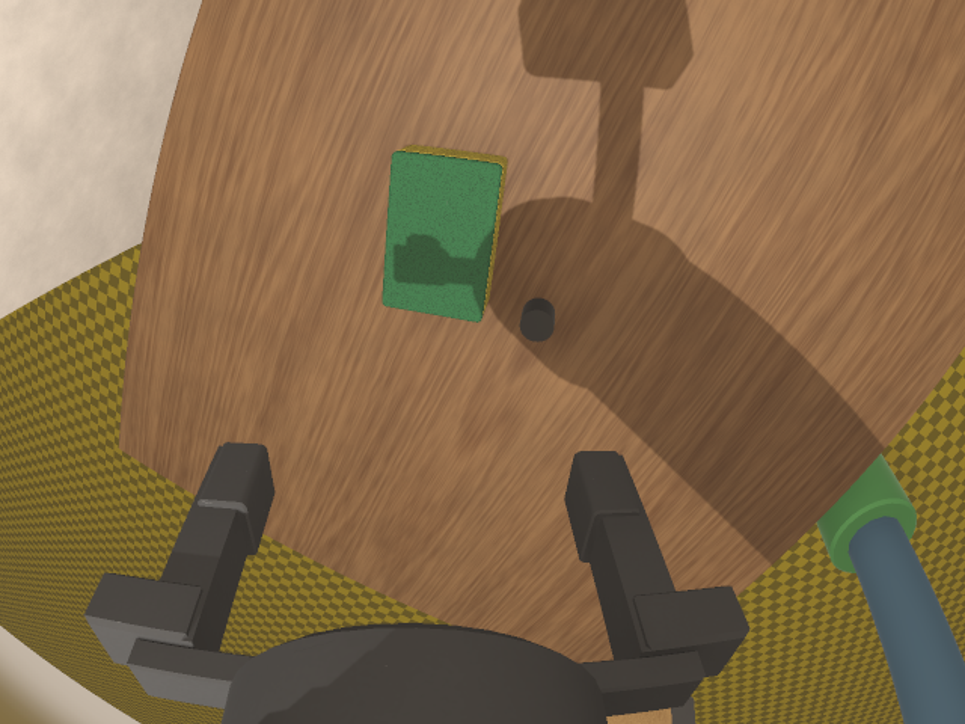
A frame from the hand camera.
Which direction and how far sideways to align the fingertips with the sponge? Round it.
1 centimeter to the right

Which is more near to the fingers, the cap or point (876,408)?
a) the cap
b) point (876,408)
a

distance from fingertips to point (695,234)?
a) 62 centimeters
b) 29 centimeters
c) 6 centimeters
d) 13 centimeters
b

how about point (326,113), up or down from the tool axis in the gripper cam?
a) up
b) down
a

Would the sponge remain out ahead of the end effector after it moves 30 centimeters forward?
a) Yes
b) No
b

